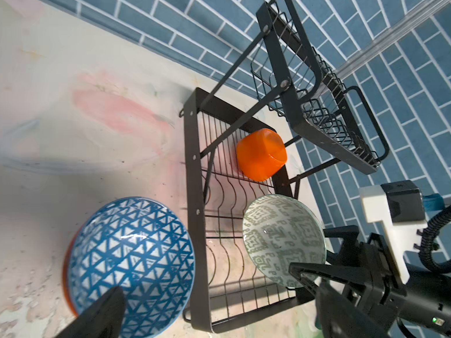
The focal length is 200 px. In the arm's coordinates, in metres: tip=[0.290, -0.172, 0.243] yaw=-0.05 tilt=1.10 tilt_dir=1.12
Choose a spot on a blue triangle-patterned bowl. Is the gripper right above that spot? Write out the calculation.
Blue triangle-patterned bowl: at (133, 254)
Spot straight below the gripper: (107, 296)
Gap right in the picture ≈ 0.002 m
Gap up in the picture ≈ 0.039 m
Picture right, in the arm's axes = (cos(yaw), sin(yaw)) = (cos(-0.05), sin(-0.05)) = (0.999, -0.050)
Picture up, in the arm's axes = (-sin(yaw), cos(yaw)) = (0.050, 0.999)
Move = gap right × picture right + gap up × picture up = 0.002 × (0.999, -0.050) + 0.039 × (0.050, 0.999) = (0.004, 0.039) m
Goal = tip + move = (0.290, -0.172) + (0.004, 0.039) = (0.294, -0.133) m
Length of the move = √(0.004² + 0.039²) = 0.039 m
Lined up (within 0.02 m)? 0.039 ≥ 0.02, so no
